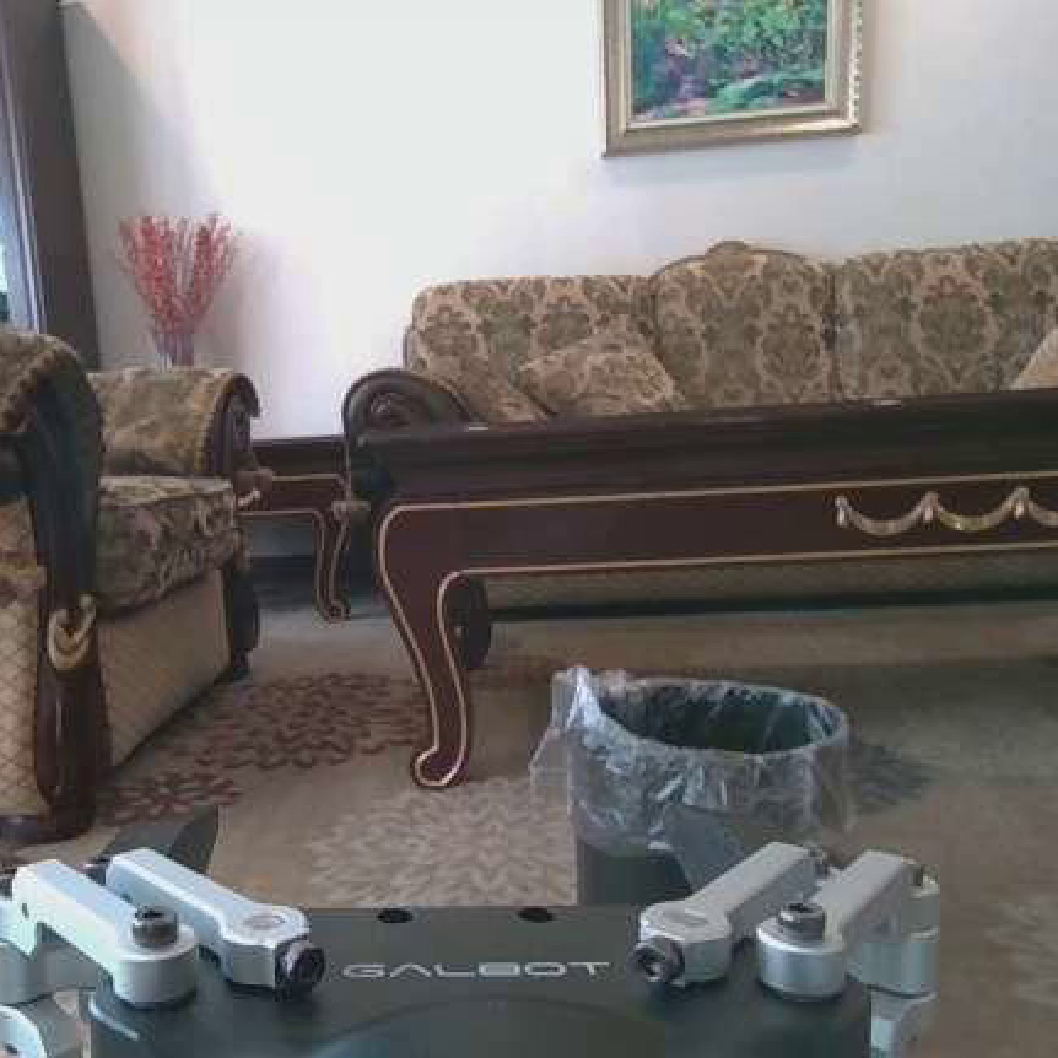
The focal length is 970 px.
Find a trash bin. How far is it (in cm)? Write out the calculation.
Location: (688, 774)
Endpoints: (563, 785), (848, 785)
Apparent size = 848 - 563 = 285 px
True size ≈ 21.5 cm
Distance from the camera = focal length * true size / apparent size = 970 * 21.5 / 285 = 73.2 cm
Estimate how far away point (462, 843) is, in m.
1.21
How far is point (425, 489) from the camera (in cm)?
132.1
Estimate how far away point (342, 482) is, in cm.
258.2
